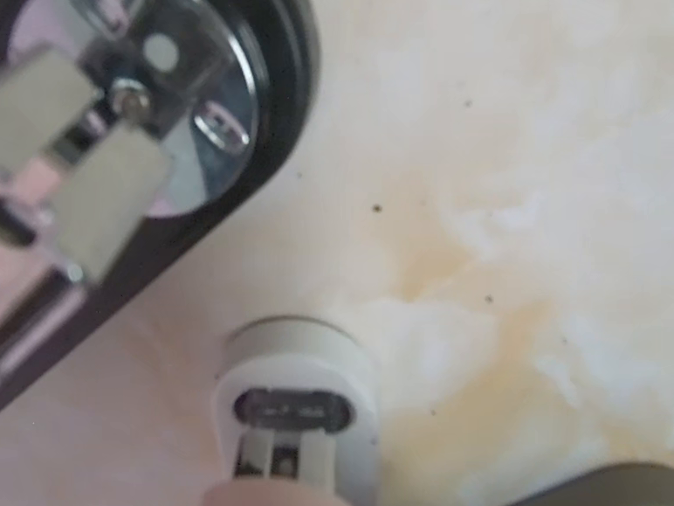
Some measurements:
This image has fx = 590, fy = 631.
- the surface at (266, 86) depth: 0.064 meters
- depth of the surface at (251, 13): 0.061 meters
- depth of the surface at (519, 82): 0.071 meters
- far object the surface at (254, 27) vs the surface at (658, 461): The surface at (658, 461)
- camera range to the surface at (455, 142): 0.076 meters
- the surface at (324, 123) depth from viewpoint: 0.076 meters
